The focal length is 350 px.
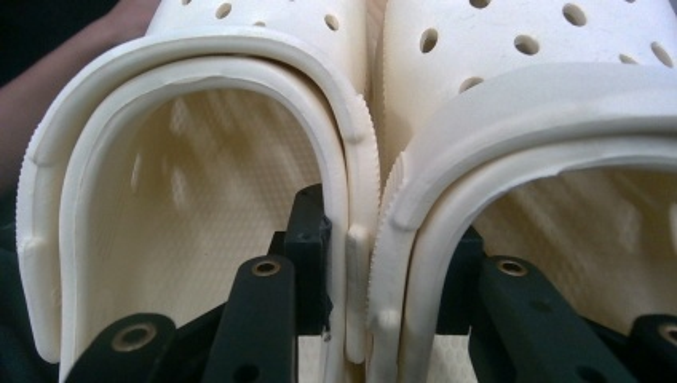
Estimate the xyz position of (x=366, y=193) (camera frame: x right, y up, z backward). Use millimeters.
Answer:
(7, -1, -87)

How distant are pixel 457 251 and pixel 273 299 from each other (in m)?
0.040

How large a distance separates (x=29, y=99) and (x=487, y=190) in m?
0.441

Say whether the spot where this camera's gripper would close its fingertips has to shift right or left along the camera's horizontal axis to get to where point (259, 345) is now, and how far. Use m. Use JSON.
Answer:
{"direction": "left", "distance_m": 0.021}

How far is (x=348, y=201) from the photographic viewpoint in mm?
88

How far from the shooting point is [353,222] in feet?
0.289

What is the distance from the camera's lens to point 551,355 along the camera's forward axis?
0.050 metres

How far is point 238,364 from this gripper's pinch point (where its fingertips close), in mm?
70

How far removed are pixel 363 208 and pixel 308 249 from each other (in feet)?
0.061

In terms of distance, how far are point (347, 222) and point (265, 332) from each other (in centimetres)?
3.9

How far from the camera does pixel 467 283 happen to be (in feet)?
0.254

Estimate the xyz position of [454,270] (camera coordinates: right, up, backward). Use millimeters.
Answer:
(26, -18, -77)

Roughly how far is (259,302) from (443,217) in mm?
39

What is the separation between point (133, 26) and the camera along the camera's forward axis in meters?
0.318

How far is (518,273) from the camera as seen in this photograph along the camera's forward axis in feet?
0.227

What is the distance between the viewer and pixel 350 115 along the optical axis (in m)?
0.084

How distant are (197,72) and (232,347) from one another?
6.4 cm

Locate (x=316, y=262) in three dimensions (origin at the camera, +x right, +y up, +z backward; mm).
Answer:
(-5, -16, -77)

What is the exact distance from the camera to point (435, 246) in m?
0.073

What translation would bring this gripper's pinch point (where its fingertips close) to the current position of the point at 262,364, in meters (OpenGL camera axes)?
(-0.019, -0.018, 0.064)

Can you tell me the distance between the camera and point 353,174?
0.285 feet
